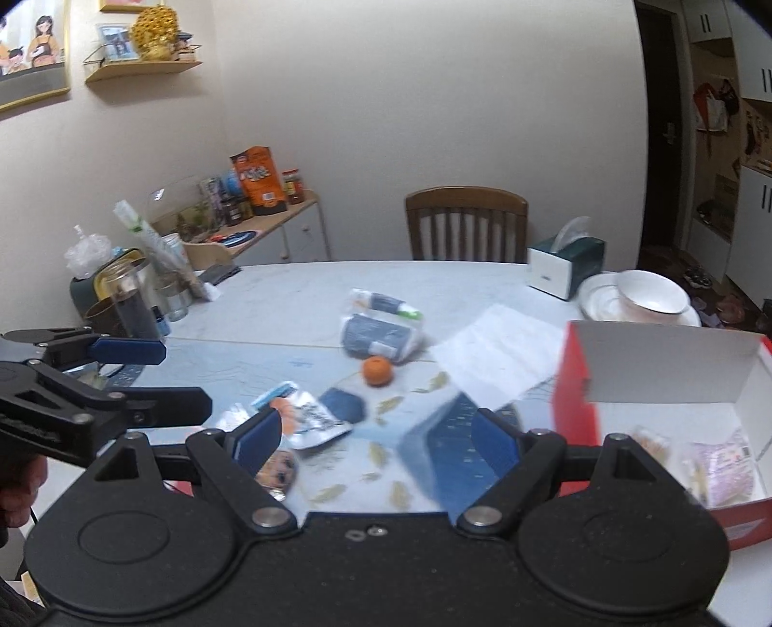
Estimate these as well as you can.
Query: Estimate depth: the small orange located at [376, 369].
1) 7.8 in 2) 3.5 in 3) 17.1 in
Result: 3
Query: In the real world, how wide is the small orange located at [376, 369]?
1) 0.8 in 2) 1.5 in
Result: 2
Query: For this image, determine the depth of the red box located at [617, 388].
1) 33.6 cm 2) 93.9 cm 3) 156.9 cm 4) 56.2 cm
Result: 1
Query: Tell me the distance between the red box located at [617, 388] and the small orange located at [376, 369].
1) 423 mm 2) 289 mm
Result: 2
